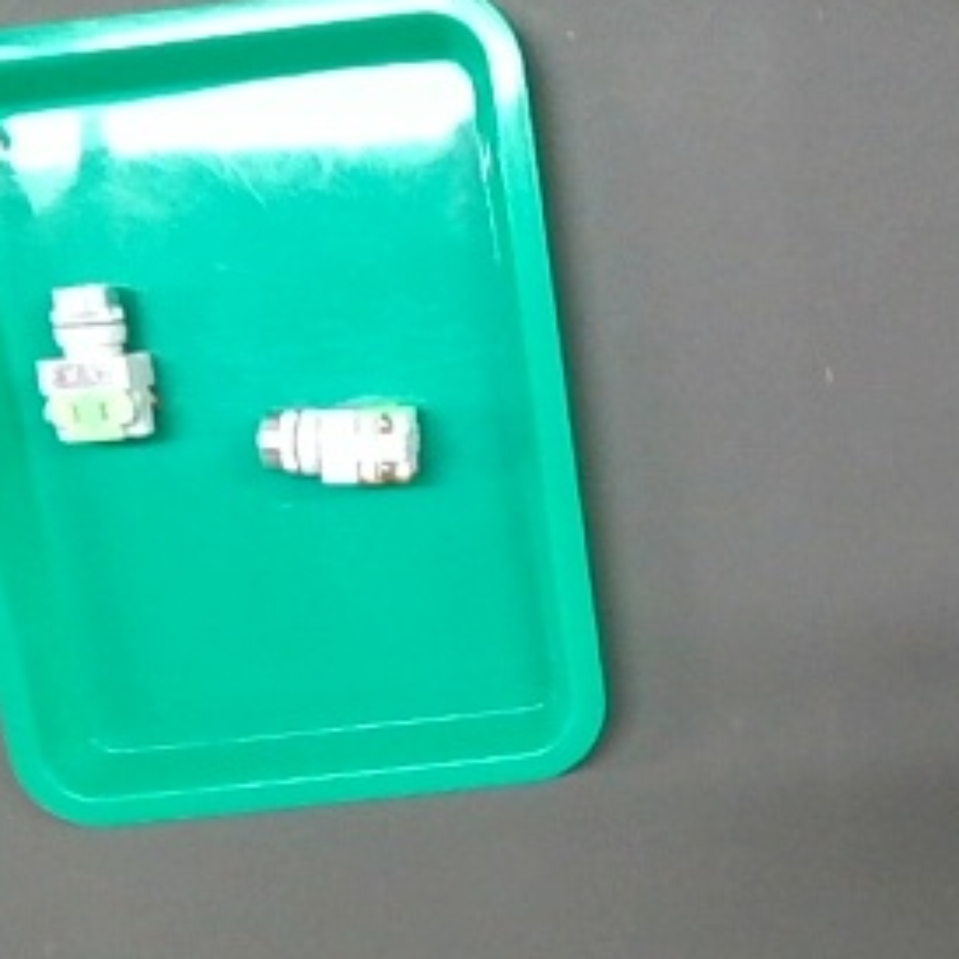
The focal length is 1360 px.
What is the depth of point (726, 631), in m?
0.61
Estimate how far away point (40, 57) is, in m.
0.54
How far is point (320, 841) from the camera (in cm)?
63.4
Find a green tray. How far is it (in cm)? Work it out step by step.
Position in the image: (299, 180)
Edges: (187, 11), (286, 803)
Apparent size = √((286 - 187)² + (803 - 11)²) = 798 px
Physical size ≈ 33.1 cm
Depth = focal length × physical size / apparent size = 1360 × 33.1 / 798 = 56.4 cm
